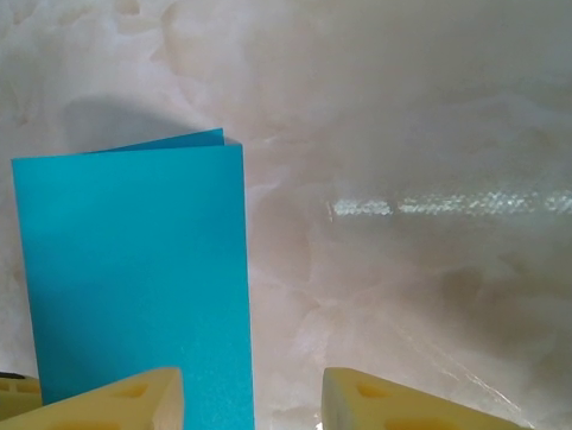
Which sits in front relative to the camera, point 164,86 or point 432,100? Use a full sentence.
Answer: Between point 164,86 and point 432,100, the one more in the foreground is point 432,100.
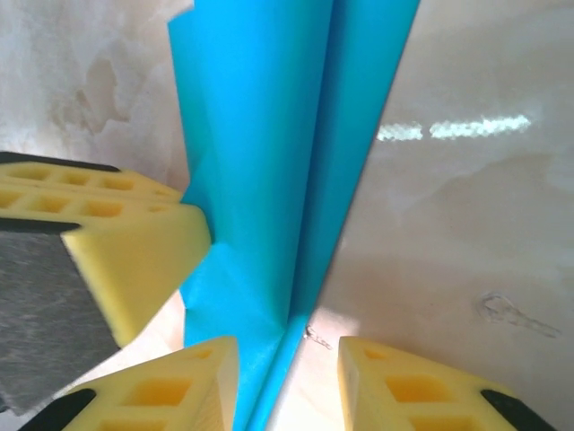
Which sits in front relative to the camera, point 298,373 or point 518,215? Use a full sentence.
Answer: Between point 298,373 and point 518,215, the one more in the foreground is point 518,215.
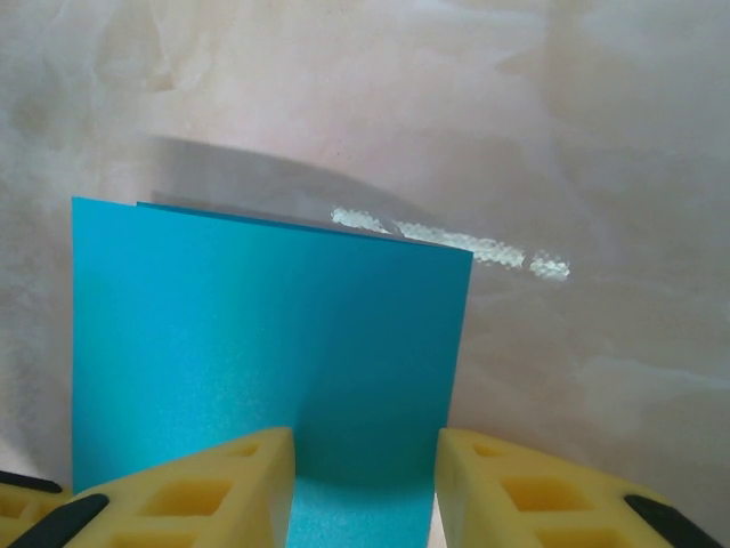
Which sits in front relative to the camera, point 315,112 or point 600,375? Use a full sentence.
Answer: Between point 315,112 and point 600,375, the one more in the foreground is point 600,375.
